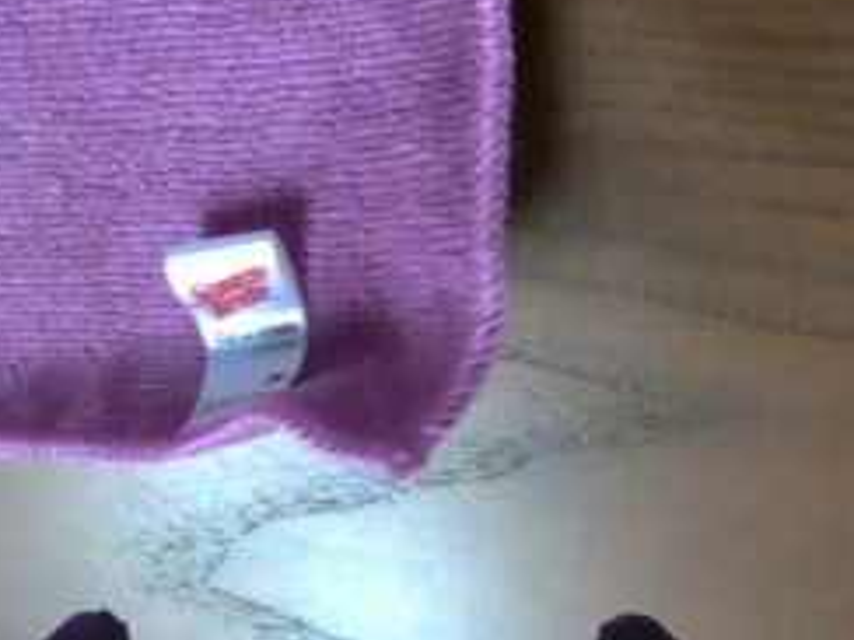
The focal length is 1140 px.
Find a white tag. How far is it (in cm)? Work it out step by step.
Position in the image: (243, 320)
Edges: (227, 235), (255, 404)
Size in pixels = sqrt((255 - 227)**2 + (404 - 235)**2) = 171 px
Real size ~ 2.9 cm
Depth = focal length * real size / size in pixels = 1140 * 2.9 / 171 = 19.3 cm
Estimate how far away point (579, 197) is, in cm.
18.7
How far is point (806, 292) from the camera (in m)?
0.183
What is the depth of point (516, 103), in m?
0.185
